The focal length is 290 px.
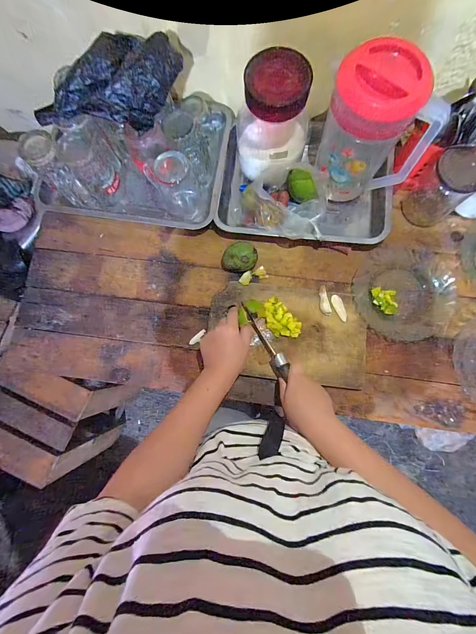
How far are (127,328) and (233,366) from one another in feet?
0.825

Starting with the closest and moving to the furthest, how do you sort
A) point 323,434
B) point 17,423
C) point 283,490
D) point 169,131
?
point 283,490
point 323,434
point 169,131
point 17,423

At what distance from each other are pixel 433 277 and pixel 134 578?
62.9 centimetres

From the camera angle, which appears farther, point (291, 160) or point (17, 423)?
point (17, 423)

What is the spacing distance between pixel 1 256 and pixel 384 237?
820 millimetres

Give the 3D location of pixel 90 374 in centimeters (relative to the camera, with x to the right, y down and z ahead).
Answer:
(-29.2, 11.4, 56.6)

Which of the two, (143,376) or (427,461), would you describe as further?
(427,461)

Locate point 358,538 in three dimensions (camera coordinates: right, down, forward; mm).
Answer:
(84, 154, 199)

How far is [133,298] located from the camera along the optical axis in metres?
0.591

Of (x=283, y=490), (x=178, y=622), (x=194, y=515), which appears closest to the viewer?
(x=178, y=622)

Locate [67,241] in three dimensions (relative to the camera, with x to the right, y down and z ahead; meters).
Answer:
(-0.371, -0.164, 0.622)

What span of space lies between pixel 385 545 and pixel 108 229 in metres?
0.667

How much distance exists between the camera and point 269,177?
551 mm

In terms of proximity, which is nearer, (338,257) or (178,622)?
(178,622)

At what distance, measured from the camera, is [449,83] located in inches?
19.35

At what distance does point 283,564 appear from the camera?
7.16 inches

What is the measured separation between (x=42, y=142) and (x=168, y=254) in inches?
11.30

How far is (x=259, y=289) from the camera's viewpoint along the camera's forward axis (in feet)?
1.865

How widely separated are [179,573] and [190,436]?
22.3 cm

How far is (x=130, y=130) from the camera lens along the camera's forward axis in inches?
20.60

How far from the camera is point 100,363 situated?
1.866ft

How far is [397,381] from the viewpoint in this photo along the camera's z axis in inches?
21.17

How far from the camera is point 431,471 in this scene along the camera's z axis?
1165 mm
